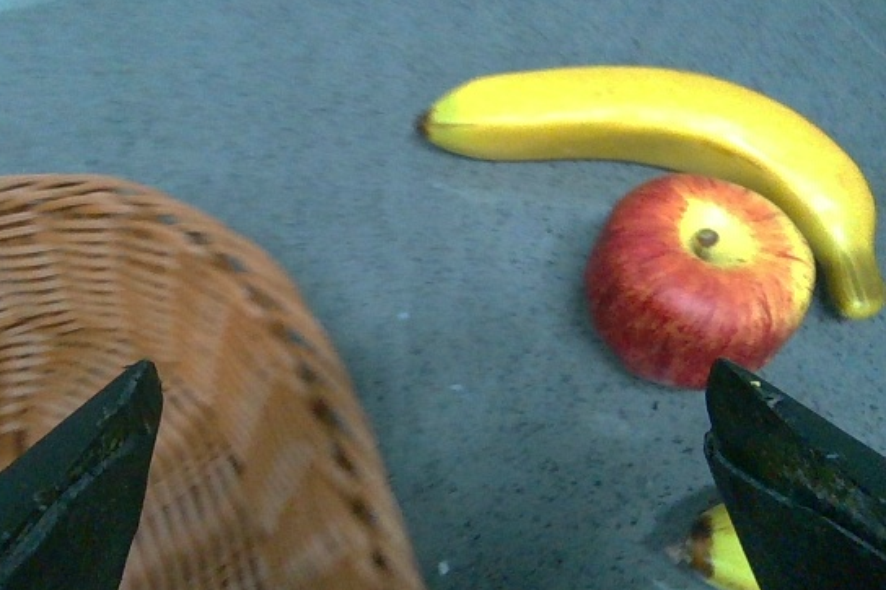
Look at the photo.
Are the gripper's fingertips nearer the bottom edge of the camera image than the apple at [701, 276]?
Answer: Yes.
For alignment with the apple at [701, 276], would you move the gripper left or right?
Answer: Right.
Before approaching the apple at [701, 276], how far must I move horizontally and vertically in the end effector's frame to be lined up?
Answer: 9.4 centimetres right; 4.1 centimetres down.
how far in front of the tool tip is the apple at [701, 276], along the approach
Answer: ~8.8 centimetres.
